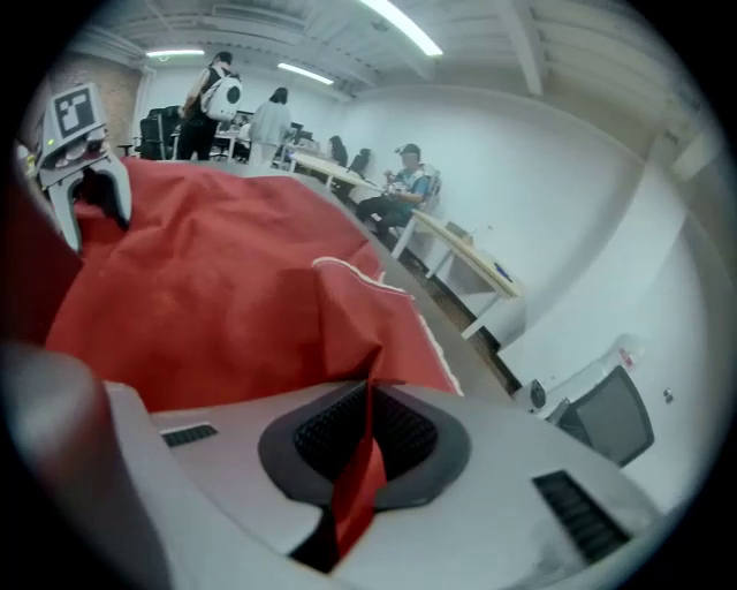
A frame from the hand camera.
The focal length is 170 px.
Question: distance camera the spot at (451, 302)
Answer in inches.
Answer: About 85.6 inches.

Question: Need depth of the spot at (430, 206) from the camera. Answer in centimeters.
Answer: I'd say 227.3 centimeters.

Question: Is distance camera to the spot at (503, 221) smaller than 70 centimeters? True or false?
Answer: False

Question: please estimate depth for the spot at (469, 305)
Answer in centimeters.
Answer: It's 205.1 centimeters away.

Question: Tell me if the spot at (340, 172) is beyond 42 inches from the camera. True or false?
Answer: True

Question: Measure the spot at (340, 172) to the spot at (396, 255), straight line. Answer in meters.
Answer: Around 0.951 meters, point to point.

